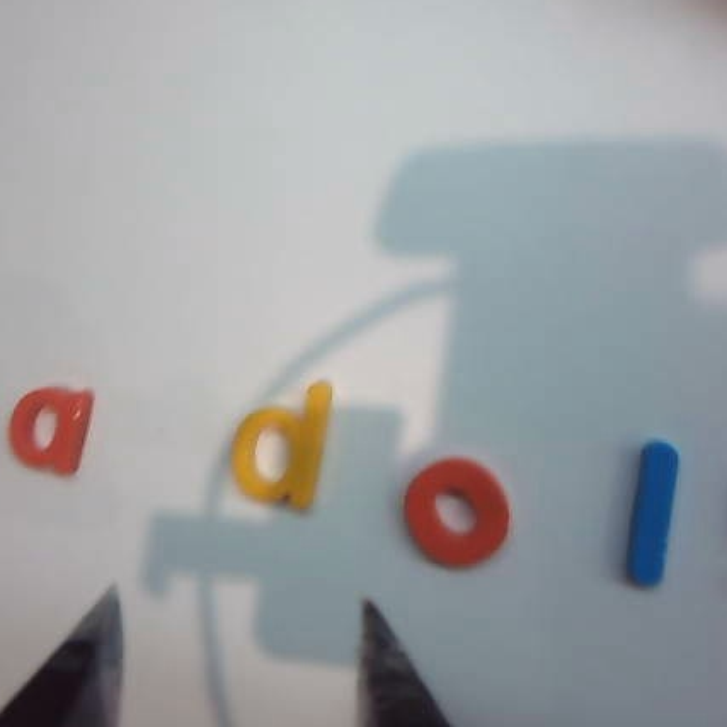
- the letter magnets at (283, 445) depth along approach from the gripper tips (centimeters): 9.2
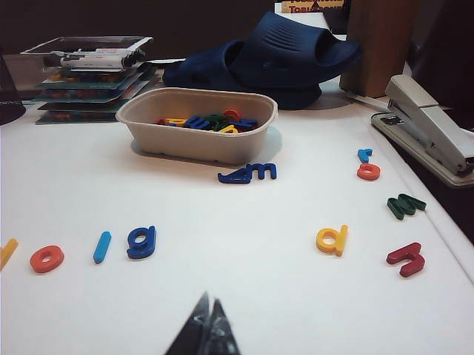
- the stapler at (429, 125) depth along approach from the gripper tips (centimeters): 27.4
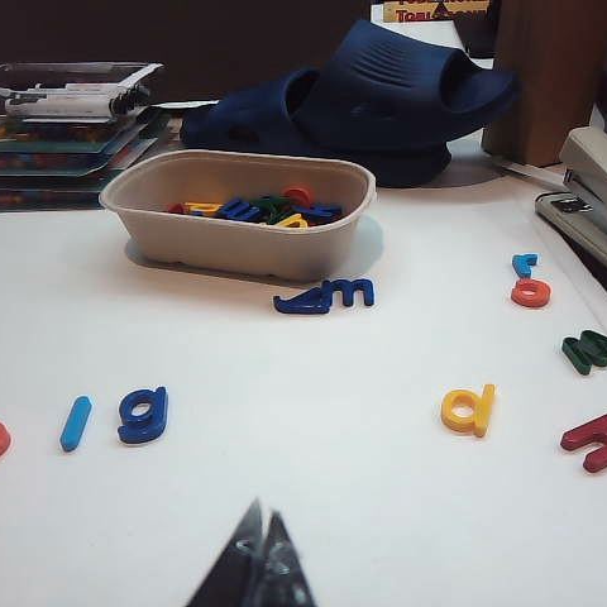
- the dark red letter at (594, 435) depth along approach from the gripper tips (centimeters): 13.4
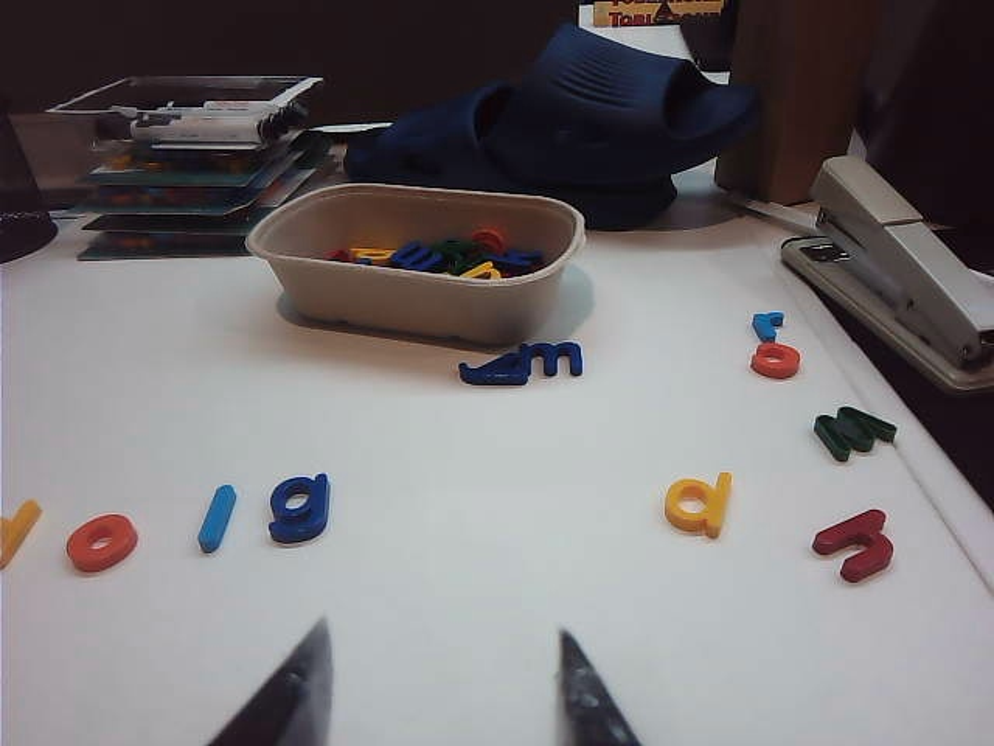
- the stray yellow letter depth along approach from the gripper tips (centimeters): 15.4
